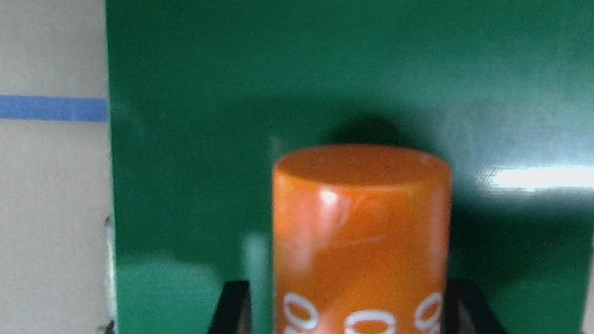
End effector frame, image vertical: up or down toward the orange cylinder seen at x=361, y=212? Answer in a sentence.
In image space, the end effector points at the orange cylinder after moving up.
